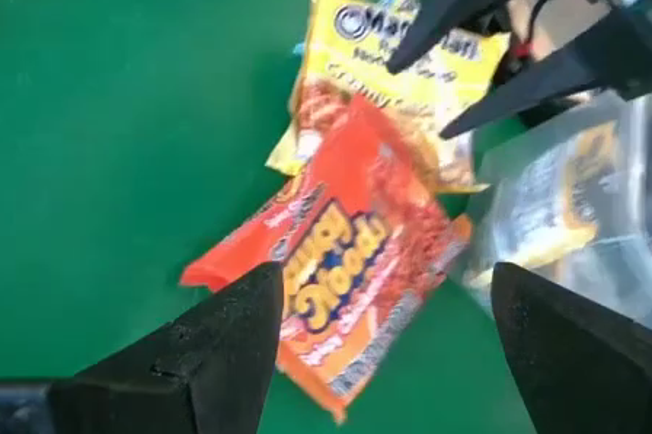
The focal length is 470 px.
- axial distance tip to the red packet at [350, 268]: 5.2 inches
- lateral gap to the red packet at [350, 268]: 0.3 inches left
